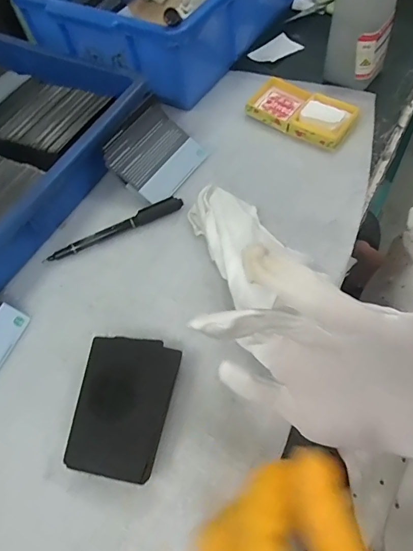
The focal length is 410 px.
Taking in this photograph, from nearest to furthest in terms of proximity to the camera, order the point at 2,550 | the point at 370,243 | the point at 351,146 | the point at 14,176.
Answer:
the point at 2,550
the point at 14,176
the point at 351,146
the point at 370,243

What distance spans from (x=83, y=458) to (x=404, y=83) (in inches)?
19.06

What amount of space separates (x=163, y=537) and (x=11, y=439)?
12.5 cm

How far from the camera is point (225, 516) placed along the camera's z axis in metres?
0.159

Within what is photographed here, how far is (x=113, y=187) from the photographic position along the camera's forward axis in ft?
1.326

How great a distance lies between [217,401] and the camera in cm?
30.1

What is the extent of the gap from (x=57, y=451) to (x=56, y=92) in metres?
0.330

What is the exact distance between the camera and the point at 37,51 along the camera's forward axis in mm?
435

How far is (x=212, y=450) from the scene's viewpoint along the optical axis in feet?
0.935

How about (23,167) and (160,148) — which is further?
(160,148)

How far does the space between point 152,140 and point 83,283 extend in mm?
155

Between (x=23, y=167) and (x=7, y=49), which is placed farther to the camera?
(x=7, y=49)

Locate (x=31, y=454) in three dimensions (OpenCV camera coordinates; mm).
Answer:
(-120, 123, 289)

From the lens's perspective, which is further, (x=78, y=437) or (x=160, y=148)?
(x=160, y=148)

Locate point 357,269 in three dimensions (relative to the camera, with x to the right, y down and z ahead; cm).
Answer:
(31.9, -1.3, 85.7)

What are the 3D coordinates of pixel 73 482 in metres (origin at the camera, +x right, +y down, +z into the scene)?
(-0.089, 0.138, 0.280)

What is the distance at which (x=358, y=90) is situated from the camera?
1.422ft

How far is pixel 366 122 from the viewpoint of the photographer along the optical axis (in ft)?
1.346

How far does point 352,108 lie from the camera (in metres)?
0.407

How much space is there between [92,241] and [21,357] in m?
0.112

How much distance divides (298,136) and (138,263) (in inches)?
8.26

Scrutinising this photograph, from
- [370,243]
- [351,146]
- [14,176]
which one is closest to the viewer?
[14,176]

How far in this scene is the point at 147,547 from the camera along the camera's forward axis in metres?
0.261
